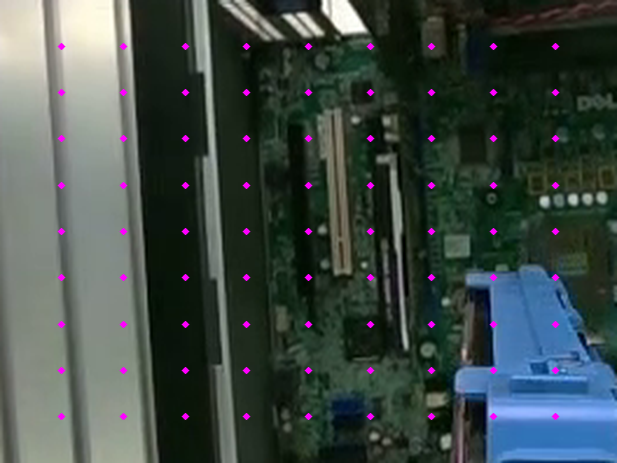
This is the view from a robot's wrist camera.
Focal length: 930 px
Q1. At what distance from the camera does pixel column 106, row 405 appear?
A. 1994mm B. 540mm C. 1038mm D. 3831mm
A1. B.

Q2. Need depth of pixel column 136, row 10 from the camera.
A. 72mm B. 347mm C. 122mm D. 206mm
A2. B.

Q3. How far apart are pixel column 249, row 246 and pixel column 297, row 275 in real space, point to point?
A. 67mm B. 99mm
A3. A.

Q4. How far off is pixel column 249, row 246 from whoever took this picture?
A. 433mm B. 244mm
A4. A.

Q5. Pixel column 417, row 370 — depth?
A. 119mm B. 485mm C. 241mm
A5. B.

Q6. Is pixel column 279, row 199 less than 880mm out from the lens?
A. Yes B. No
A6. A.

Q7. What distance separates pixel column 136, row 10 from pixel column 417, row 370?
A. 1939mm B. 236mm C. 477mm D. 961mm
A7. B.

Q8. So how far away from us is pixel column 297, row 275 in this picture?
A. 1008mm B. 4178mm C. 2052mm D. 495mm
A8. D.

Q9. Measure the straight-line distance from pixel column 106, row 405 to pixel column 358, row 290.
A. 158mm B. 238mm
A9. A.

